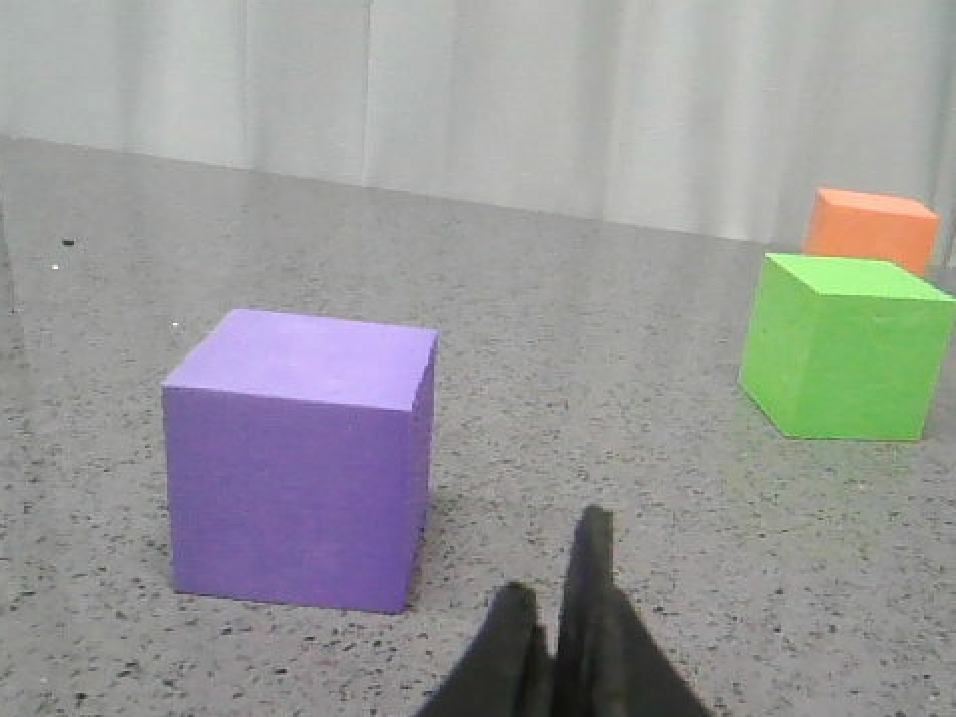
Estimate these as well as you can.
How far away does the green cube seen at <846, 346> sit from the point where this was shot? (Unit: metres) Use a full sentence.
The green cube seen at <846, 346> appears at a camera distance of 0.392 metres.
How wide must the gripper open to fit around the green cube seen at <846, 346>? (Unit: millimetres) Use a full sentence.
The real-world width of the green cube seen at <846, 346> is close to 82 millimetres.
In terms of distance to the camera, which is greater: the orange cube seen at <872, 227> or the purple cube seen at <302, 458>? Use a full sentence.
From the camera's viewpoint, the farther of the orange cube seen at <872, 227> and the purple cube seen at <302, 458> is the orange cube.
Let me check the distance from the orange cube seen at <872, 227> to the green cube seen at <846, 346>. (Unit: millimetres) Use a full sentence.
The 3D distance between the orange cube seen at <872, 227> and the green cube seen at <846, 346> comes to 213 millimetres.
